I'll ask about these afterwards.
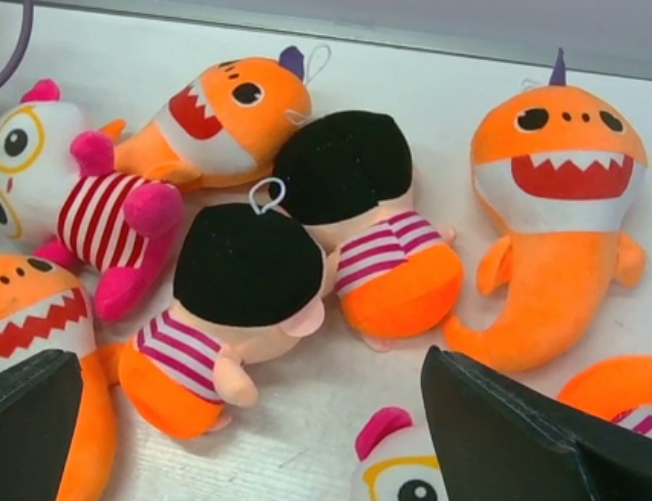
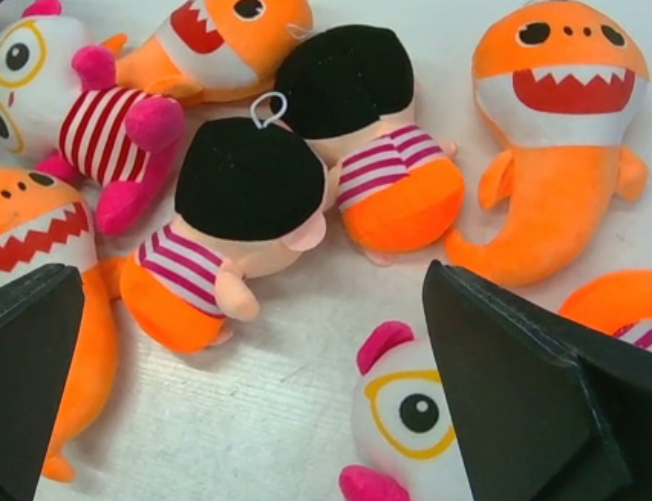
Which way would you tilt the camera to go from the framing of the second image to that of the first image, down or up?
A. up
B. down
A
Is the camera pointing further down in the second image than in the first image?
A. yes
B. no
A
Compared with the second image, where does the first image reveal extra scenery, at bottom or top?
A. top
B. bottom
A
